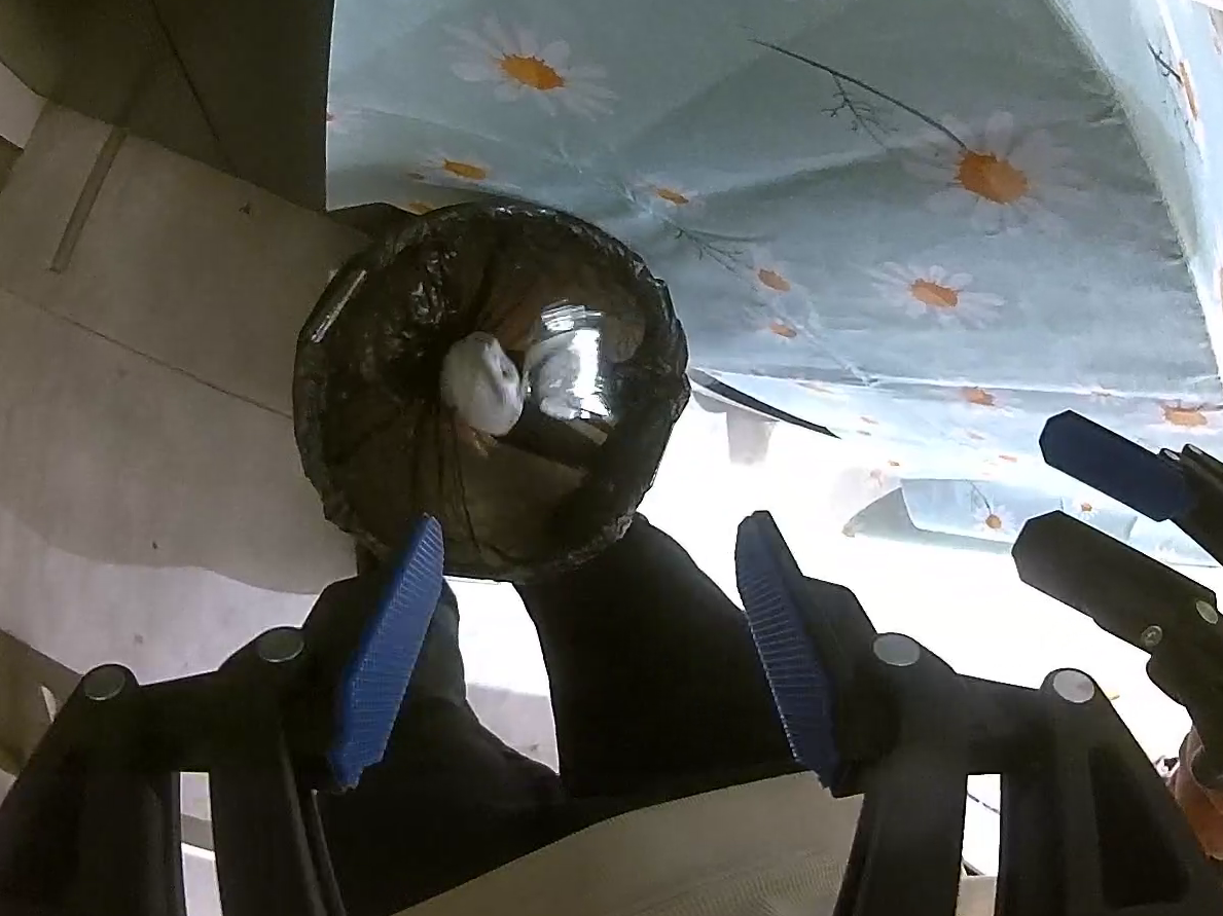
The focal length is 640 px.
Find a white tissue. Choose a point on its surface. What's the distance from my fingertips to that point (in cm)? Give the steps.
Where the fingertips would meet: at (592, 532), depth ~ 13.1 cm
White tissue: at (478, 373), depth ~ 45.8 cm
Ahead = object depth - fingertip depth = 45.8 - 13.1 = 32.7 cm
Right of the fingertips ~ -8.4 cm
Down from the fingertips ~ -3.0 cm
Total distance = sqrt(ahead**2 + right**2 + down**2) = sqrt(32.7**2 + (-8.4)**2 + (-3.0)**2) = 33.9 cm
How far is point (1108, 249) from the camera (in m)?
0.146
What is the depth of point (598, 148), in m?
0.263
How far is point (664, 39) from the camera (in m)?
0.162
